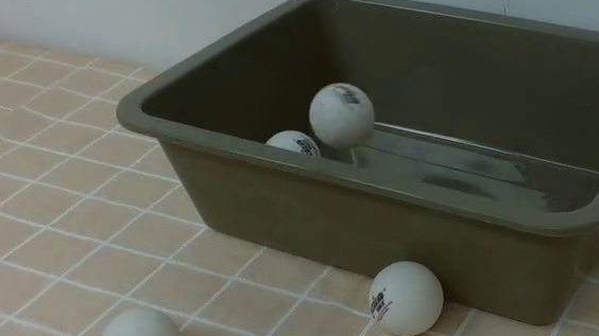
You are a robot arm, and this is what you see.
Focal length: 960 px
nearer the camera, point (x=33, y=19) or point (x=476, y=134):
point (x=476, y=134)
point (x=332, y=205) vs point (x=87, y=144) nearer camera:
point (x=332, y=205)
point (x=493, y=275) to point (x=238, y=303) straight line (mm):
152
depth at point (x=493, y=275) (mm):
498
